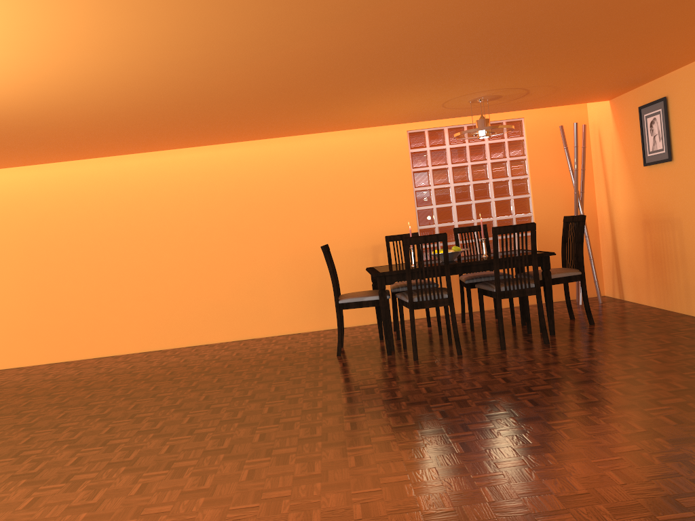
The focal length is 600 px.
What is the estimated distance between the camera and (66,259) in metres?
5.40

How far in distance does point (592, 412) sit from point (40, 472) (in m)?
2.41

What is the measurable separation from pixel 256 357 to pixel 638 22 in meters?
3.31

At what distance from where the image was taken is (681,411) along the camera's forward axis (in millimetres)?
2461

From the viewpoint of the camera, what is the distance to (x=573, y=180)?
207 inches

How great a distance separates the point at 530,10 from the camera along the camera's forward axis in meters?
2.51

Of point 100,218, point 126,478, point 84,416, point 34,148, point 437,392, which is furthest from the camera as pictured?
point 100,218

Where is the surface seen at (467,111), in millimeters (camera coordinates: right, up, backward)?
(962, 1189, -4805)

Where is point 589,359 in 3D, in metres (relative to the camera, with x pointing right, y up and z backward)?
(1.38, -0.56, -3.43)

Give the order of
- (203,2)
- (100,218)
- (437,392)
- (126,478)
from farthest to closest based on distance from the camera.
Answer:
1. (100,218)
2. (437,392)
3. (126,478)
4. (203,2)

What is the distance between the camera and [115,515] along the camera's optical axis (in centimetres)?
210

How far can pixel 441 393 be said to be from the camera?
122 inches

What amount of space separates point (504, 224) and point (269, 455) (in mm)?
3696

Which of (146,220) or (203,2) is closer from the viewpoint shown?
(203,2)

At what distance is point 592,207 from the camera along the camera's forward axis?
219 inches

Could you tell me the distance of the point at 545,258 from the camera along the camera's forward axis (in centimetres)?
413

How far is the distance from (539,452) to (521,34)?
1.88 m

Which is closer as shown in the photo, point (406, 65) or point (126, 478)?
point (126, 478)

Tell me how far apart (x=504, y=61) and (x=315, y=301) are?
9.44 feet

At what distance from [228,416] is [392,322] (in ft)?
8.48

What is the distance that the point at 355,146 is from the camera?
5442 millimetres

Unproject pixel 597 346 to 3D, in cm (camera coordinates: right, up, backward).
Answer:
(153, -53, -369)

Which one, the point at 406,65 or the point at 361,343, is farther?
the point at 361,343
